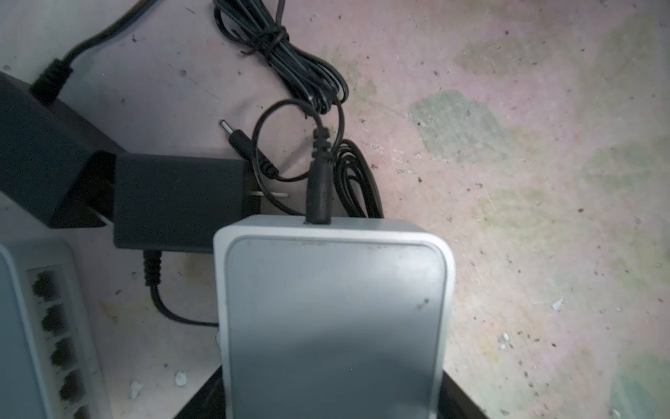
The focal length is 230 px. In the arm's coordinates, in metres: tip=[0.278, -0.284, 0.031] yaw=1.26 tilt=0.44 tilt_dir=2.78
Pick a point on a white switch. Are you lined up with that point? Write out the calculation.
White switch: pixel (333, 318)
Spot straight below the gripper: (323, 365)
Gap right in the image ≈ 0.002 m
Gap up in the image ≈ 0.028 m
Image right, in the arm's axes = (cos(yaw), sin(yaw)) = (cos(1.26), sin(1.26)) = (0.306, 0.952)
Image up, in the arm's axes = (-sin(yaw), cos(yaw)) = (-0.952, 0.306)
Move = gap right * image right + gap up * image up = 0.002 * (0.306, 0.952) + 0.028 * (-0.952, 0.306) = (-0.026, 0.010) m
Goal = tip + move = (0.278, -0.284) + (-0.026, 0.010) = (0.252, -0.274) m
Length of the move = sqrt((-0.026)^2 + 0.010^2) = 0.028 m
Lined up (within 0.02 m)? 0.028 >= 0.02, so no
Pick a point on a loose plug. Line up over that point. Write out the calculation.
Loose plug: pixel (239, 140)
Spot straight below the gripper: (323, 365)
Gap right in the image ≈ -0.039 m
Gap up in the image ≈ 0.089 m
Image right, in the arm's axes = (cos(yaw), sin(yaw)) = (cos(1.26), sin(1.26)) = (0.306, 0.952)
Image up, in the arm's axes = (-sin(yaw), cos(yaw)) = (-0.952, 0.306)
Move = gap right * image right + gap up * image up = -0.039 * (0.306, 0.952) + 0.089 * (-0.952, 0.306) = (-0.097, -0.010) m
Goal = tip + move = (0.278, -0.284) + (-0.097, -0.010) = (0.181, -0.294) m
Length of the move = sqrt((-0.097)^2 + (-0.010)^2) = 0.098 m
Lined up to begin with (within 0.02 m)? 0.098 >= 0.02, so no
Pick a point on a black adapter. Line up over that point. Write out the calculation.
Black adapter: pixel (173, 199)
Spot straight below the gripper: (323, 365)
Gap right in the image ≈ -0.058 m
Gap up in the image ≈ 0.061 m
Image right, in the arm's axes = (cos(yaw), sin(yaw)) = (cos(1.26), sin(1.26)) = (0.306, 0.952)
Image up, in the arm's axes = (-sin(yaw), cos(yaw)) = (-0.952, 0.306)
Move = gap right * image right + gap up * image up = -0.058 * (0.306, 0.952) + 0.061 * (-0.952, 0.306) = (-0.076, -0.037) m
Goal = tip + move = (0.278, -0.284) + (-0.076, -0.037) = (0.202, -0.321) m
Length of the move = sqrt((-0.076)^2 + (-0.037)^2) = 0.085 m
Lined up to begin with (within 0.02 m)? 0.085 >= 0.02, so no
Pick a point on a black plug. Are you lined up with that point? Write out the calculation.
Black plug: pixel (318, 196)
Spot straight below the gripper: (323, 365)
Gap right in the image ≈ -0.003 m
Gap up in the image ≈ 0.060 m
Image right, in the arm's axes = (cos(yaw), sin(yaw)) = (cos(1.26), sin(1.26)) = (0.306, 0.952)
Image up, in the arm's axes = (-sin(yaw), cos(yaw)) = (-0.952, 0.306)
Move = gap right * image right + gap up * image up = -0.003 * (0.306, 0.952) + 0.060 * (-0.952, 0.306) = (-0.058, 0.016) m
Goal = tip + move = (0.278, -0.284) + (-0.058, 0.016) = (0.220, -0.268) m
Length of the move = sqrt((-0.058)^2 + 0.016^2) = 0.060 m
Lined up (within 0.02 m)? 0.060 >= 0.02, so no
